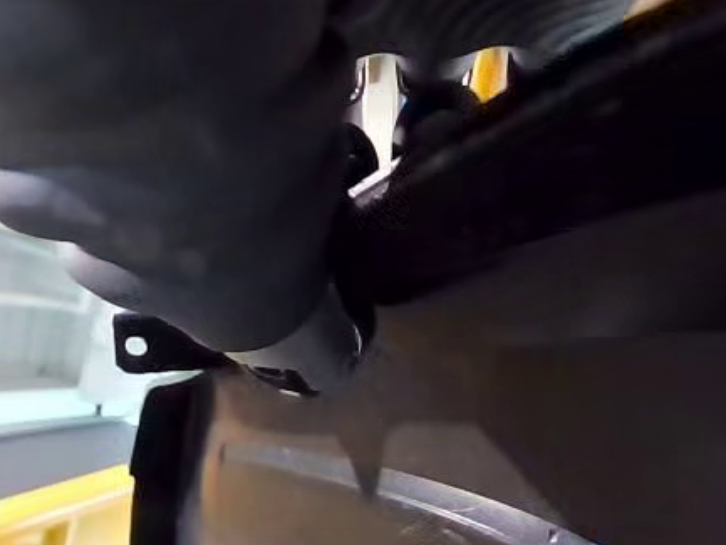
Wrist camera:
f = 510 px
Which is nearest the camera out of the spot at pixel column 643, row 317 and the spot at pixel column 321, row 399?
spot at pixel column 643, row 317

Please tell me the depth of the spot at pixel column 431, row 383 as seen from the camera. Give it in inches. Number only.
3.9

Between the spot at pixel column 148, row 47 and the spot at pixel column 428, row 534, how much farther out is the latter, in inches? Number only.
2.3

